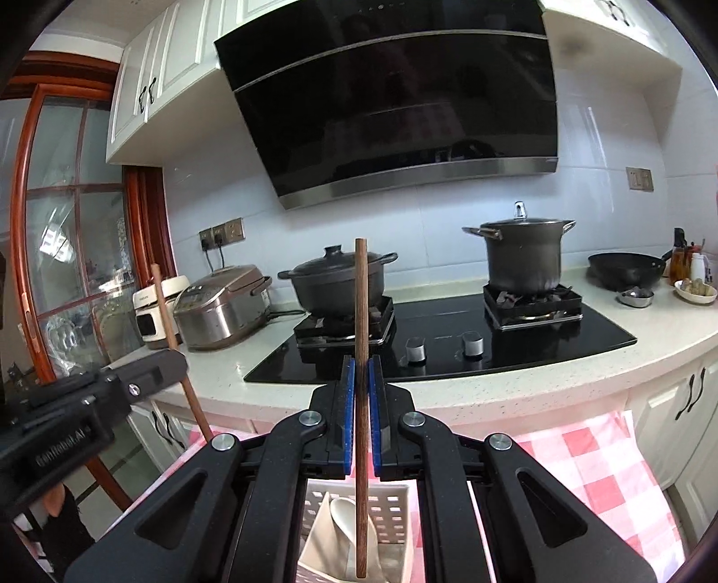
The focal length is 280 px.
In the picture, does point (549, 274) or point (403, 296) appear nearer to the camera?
point (549, 274)

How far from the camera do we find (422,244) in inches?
34.86

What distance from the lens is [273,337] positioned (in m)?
0.767

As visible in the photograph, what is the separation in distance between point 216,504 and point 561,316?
644mm

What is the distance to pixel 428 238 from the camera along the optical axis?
876mm

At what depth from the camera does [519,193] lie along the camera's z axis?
763 mm

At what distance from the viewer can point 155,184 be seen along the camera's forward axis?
1024 mm

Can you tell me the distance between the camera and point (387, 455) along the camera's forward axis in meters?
0.069

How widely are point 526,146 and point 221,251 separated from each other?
1189 mm

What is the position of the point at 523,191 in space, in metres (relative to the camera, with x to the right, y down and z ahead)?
(0.538, -0.350, 0.758)

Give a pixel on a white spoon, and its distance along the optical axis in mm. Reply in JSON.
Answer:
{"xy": [343, 519], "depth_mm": 186}

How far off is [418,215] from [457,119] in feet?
1.122

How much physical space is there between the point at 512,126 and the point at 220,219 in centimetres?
111.8

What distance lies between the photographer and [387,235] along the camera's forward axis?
2.966ft

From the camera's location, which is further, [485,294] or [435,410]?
[485,294]

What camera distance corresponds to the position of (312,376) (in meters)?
0.502

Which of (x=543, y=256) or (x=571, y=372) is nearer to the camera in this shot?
(x=571, y=372)

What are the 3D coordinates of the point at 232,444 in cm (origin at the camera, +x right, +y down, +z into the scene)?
(-3.5, 4.0, 6.2)
